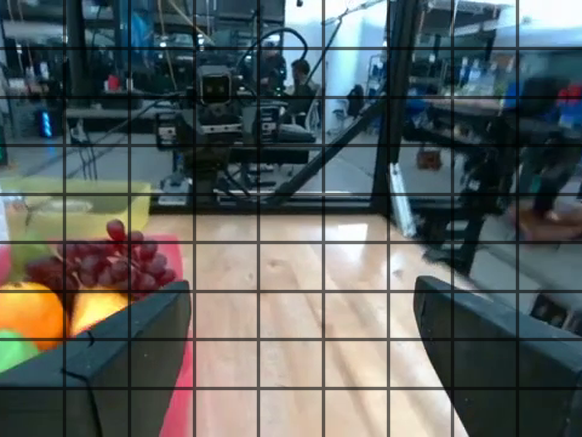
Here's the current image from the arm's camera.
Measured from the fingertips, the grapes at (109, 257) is 302 mm away.
